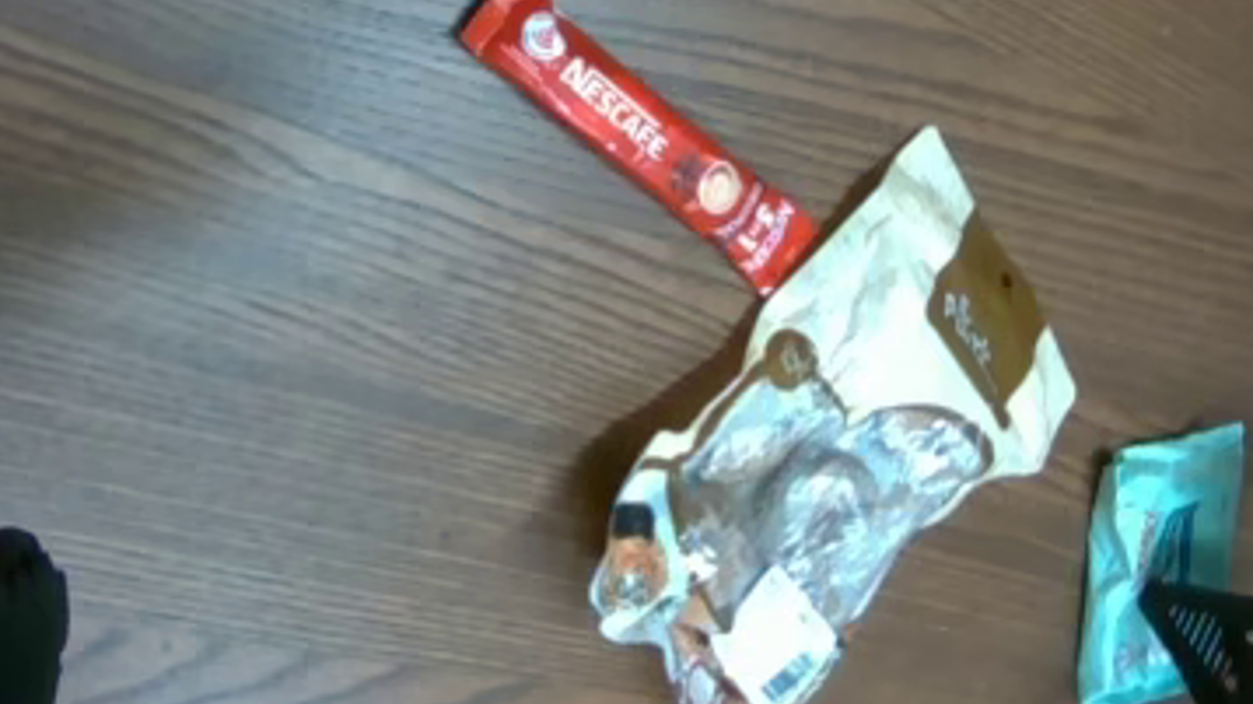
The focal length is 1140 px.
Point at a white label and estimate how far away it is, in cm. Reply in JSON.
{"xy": [778, 646], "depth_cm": 41.7}
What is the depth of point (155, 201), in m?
0.33
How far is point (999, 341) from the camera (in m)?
0.46
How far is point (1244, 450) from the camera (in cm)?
55.9
